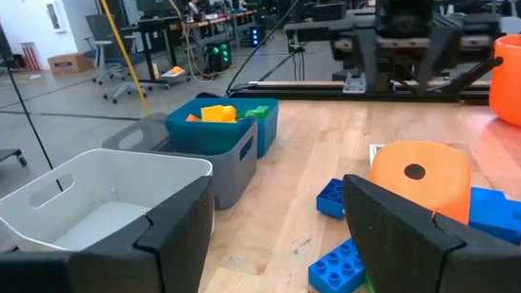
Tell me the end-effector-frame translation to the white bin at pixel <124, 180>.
17.5 cm to the left / 14.5 cm down / 26.2 cm forward

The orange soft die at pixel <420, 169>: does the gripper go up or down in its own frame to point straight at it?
down

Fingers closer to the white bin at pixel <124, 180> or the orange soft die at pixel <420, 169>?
the orange soft die

